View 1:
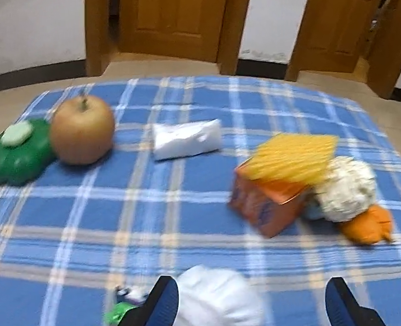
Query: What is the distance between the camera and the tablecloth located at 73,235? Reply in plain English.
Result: Its depth is about 21.2 centimeters.
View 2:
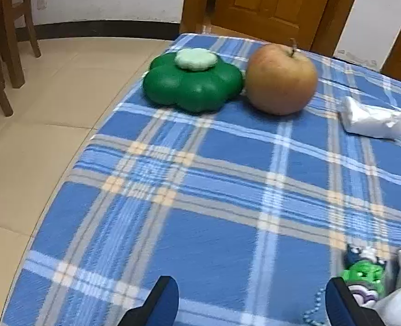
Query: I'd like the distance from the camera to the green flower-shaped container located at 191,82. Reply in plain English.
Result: It's 24.1 centimeters away.
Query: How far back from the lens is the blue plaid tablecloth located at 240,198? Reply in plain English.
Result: It's about 18.4 centimeters away.
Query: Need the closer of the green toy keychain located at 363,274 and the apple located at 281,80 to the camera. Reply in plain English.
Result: It's the green toy keychain.
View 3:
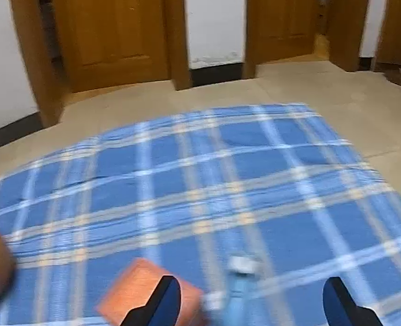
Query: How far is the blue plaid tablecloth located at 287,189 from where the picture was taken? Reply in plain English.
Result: Somewhere near 26.1 centimeters.
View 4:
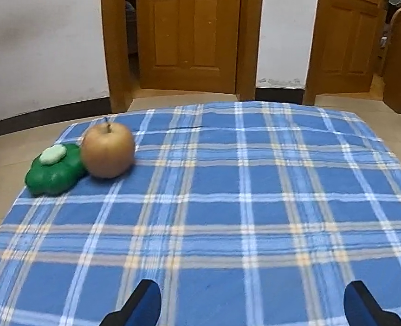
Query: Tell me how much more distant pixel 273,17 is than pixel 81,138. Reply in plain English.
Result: Close to 115.7 centimeters.
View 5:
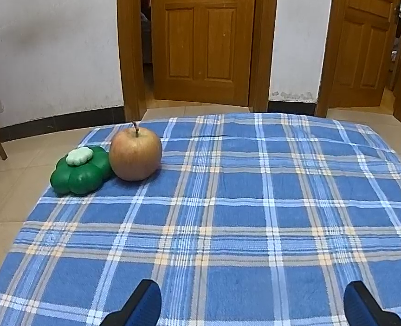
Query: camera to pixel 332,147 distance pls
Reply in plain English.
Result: Somewhere near 41.1 centimeters.
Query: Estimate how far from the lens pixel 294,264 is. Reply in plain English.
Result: Around 23.3 centimeters.
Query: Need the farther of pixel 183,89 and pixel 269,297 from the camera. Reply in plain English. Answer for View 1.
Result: The more distant is pixel 183,89.
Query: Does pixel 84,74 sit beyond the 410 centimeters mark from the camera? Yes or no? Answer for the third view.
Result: No
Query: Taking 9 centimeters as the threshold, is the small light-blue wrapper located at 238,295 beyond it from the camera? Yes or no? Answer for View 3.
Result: Yes
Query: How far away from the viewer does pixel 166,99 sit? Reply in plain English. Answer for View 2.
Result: The camera is 24.6 centimeters from pixel 166,99.
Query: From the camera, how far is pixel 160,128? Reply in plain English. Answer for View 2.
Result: I'd say 22.9 centimeters.
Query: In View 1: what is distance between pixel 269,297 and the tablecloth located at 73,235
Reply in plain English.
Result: Straight line: 16.1 centimeters.
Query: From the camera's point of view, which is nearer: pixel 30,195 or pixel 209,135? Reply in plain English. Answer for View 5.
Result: Pixel 209,135, I think.
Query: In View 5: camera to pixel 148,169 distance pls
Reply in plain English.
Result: It's 34.6 centimeters away.
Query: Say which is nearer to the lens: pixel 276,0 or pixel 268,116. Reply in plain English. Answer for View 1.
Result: Pixel 268,116 is closest.
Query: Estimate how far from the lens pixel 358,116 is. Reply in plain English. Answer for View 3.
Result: 143.9 centimeters from the camera.
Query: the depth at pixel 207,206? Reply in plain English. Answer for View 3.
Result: The camera is 25.4 centimeters from pixel 207,206.
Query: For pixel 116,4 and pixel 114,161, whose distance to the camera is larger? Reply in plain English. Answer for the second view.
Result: Probably pixel 116,4.
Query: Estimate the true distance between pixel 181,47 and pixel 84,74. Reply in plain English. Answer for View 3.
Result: My estimate is 77.4 centimeters.
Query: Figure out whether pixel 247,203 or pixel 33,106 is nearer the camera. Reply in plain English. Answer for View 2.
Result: Pixel 247,203, it seems.
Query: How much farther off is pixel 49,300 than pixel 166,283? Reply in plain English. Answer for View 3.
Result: Estimated 8.8 centimeters.
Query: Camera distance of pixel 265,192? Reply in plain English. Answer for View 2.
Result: Roughly 18.9 centimeters from the viewpoint.
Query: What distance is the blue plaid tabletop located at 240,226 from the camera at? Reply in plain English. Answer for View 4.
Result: Estimated at 26.5 centimeters.
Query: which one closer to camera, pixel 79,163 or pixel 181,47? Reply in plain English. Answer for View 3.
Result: Looks like pixel 79,163.
